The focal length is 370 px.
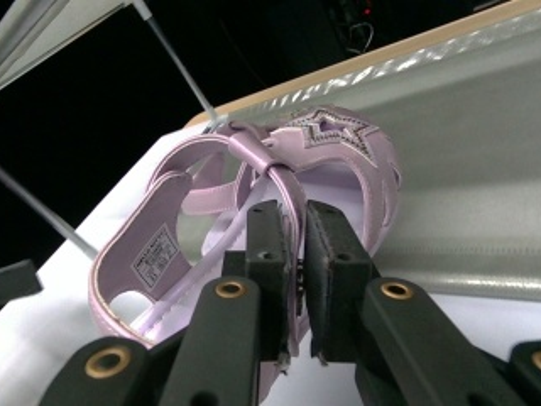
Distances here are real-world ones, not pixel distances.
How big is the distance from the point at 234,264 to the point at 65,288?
1.316ft

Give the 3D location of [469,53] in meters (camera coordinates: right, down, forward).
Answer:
(0.165, -0.125, 0.312)

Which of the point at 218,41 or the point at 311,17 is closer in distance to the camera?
the point at 311,17

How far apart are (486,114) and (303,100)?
0.209m

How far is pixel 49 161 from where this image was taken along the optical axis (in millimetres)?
1045

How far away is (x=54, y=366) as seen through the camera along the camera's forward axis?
1.001 feet

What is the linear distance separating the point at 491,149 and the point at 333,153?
0.452 feet

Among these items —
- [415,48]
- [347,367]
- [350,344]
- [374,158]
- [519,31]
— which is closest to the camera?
[350,344]

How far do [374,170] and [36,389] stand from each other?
0.327 meters

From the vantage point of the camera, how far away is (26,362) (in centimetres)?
33.5

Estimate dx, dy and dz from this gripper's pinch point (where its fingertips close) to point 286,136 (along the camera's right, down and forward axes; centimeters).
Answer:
(0.3, -3.6, 4.9)

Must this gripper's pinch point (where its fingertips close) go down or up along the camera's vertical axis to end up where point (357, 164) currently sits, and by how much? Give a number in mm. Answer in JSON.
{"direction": "up", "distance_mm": 21}

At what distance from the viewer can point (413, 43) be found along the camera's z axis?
38.0 cm

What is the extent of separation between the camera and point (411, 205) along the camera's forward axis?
225 mm

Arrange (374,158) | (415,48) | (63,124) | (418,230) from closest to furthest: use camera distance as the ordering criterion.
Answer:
(374,158)
(418,230)
(415,48)
(63,124)

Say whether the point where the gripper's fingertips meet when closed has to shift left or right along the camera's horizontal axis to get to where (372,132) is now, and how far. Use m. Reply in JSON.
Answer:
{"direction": "right", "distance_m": 0.041}

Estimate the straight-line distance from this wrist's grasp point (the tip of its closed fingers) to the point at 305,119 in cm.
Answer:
7.2

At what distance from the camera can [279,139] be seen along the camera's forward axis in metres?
0.163

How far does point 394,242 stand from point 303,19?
4.784 feet

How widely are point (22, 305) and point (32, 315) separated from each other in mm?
53

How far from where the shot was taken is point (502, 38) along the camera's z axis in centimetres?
30.1

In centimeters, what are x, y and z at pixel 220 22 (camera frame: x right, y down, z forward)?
(-21.4, -76.9, 155.6)

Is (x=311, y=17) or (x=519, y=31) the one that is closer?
(x=519, y=31)

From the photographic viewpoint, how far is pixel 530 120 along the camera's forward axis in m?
0.226

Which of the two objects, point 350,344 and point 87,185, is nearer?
point 350,344

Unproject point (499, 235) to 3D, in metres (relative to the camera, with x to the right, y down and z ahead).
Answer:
(0.111, 0.016, 0.182)

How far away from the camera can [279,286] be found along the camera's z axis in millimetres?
74
